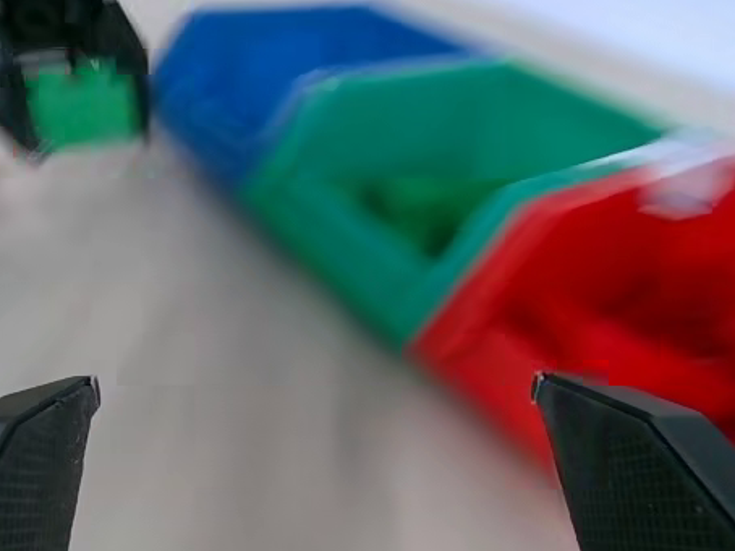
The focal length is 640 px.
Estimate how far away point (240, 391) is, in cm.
24.8
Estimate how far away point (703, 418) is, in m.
0.074
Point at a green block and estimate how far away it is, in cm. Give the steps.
Location: (83, 107)
Endpoints: (32, 114), (134, 97)
Size in the image = sqrt((134 - 32)**2 + (114 - 97)**2) = 103 px
Actual size ~ 3.4 cm
Depth = focal length * actual size / size in the image = 640 * 3.4 / 103 = 21.1 cm
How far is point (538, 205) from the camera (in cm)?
21.8
